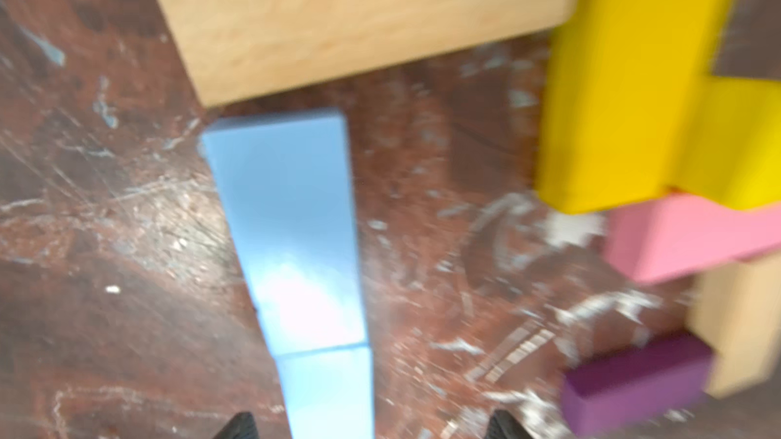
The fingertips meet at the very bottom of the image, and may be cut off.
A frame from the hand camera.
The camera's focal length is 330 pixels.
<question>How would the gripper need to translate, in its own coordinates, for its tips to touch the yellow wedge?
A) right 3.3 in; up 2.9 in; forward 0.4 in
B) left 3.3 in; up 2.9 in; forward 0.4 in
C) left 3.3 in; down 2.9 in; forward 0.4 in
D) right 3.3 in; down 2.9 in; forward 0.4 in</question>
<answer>A</answer>
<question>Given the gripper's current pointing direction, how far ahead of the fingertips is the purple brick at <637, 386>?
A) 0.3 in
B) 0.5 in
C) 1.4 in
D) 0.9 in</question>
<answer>C</answer>
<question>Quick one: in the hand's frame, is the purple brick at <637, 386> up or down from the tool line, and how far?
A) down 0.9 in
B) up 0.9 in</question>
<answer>A</answer>
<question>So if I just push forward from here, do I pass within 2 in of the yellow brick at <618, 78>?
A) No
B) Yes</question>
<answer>A</answer>
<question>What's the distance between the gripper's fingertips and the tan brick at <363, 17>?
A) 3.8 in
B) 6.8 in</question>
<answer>A</answer>
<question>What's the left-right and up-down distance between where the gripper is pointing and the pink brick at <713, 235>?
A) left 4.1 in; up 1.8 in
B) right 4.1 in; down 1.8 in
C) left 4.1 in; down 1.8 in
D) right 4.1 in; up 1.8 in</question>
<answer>D</answer>
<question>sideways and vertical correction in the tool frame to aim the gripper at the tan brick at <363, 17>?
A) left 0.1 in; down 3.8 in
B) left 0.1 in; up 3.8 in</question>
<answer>B</answer>
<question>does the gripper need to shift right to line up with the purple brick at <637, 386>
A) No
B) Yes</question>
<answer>B</answer>
